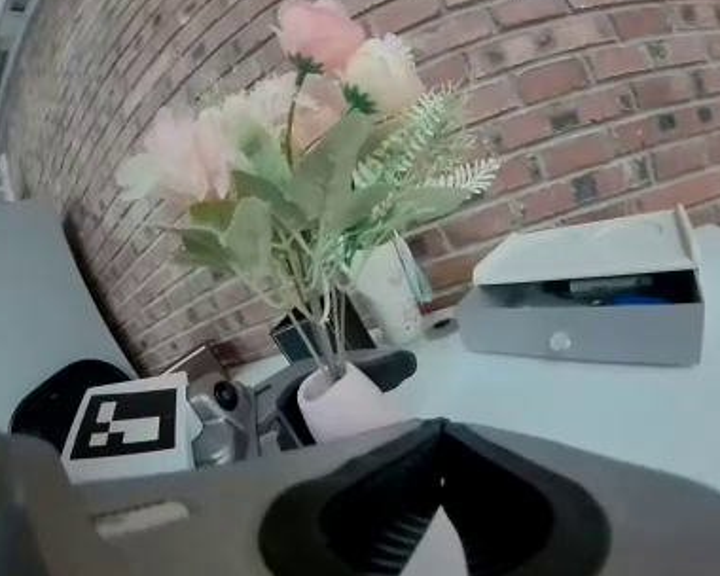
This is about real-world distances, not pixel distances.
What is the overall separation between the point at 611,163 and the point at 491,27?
278mm

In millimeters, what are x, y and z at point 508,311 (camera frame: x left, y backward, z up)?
(-142, -250, -24)

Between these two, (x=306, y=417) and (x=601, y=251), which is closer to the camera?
(x=306, y=417)

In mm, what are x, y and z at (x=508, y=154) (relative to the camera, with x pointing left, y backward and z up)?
(-214, -365, 204)

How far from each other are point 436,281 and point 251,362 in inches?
19.98

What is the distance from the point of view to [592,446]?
0.479 ft

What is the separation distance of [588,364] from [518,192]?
0.941 ft

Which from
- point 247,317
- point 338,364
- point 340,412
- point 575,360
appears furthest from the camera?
point 247,317

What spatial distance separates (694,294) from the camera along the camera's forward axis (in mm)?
136

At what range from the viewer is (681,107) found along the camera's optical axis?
0.219 meters

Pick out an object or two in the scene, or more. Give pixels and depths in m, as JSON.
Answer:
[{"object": "vase", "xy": [338, 404], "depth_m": 0.156}, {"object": "white drawer box", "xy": [584, 298], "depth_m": 0.280}]

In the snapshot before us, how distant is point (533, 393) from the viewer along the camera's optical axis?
221mm

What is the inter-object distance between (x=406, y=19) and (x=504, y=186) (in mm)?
305

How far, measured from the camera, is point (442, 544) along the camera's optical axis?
15.4cm

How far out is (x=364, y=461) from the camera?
0.076 metres

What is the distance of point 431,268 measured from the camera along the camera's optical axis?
48.0cm

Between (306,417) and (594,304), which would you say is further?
(594,304)

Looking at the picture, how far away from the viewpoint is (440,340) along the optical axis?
0.390m
